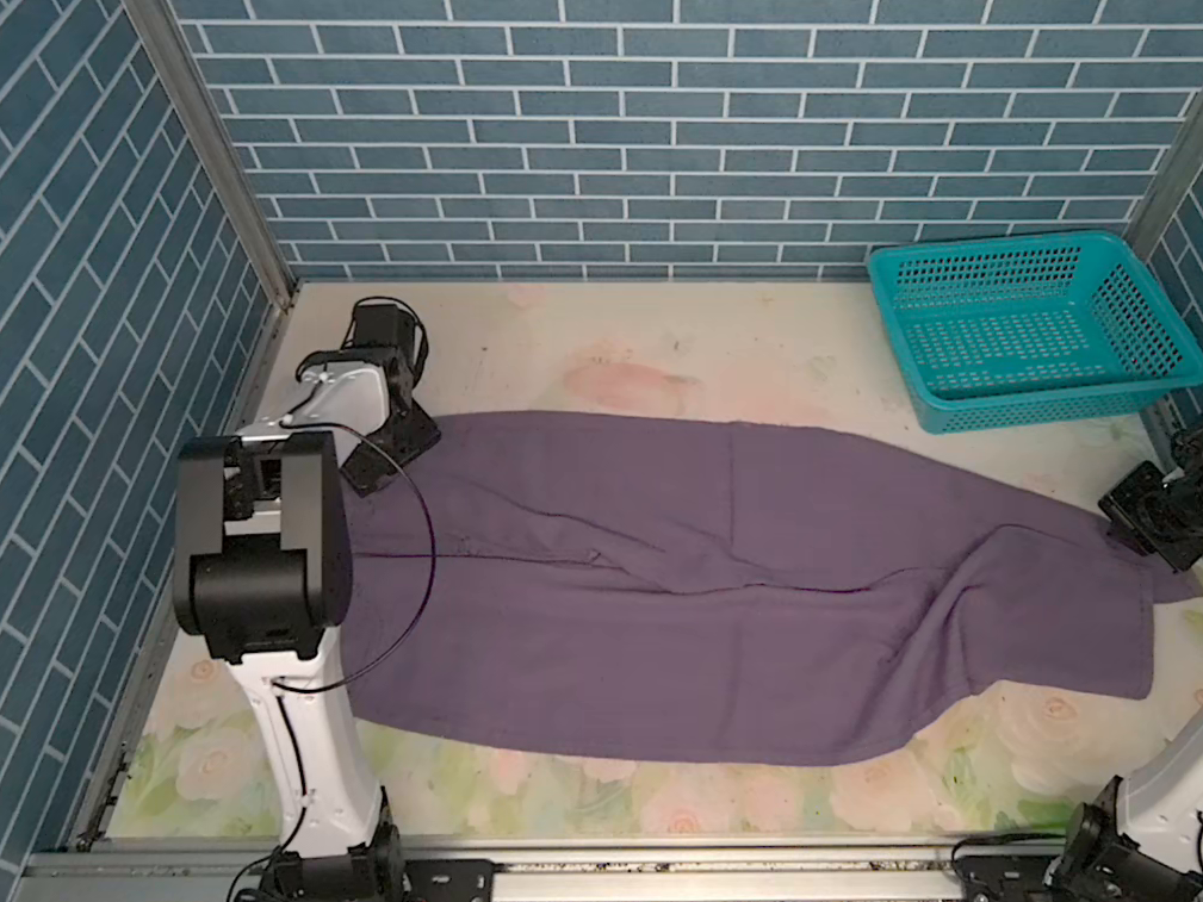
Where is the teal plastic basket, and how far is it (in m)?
(980, 331), 1.188 m
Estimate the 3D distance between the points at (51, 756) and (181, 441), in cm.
35.1
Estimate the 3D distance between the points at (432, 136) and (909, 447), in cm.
69.9
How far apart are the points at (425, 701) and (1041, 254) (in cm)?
92.4
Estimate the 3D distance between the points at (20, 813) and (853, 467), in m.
0.88
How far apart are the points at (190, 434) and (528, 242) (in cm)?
48.6
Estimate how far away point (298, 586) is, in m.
0.54
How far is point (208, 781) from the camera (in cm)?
82.0
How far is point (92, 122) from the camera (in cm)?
86.5
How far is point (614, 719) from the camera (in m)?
0.85
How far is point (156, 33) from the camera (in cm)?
94.5
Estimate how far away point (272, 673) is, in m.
0.57
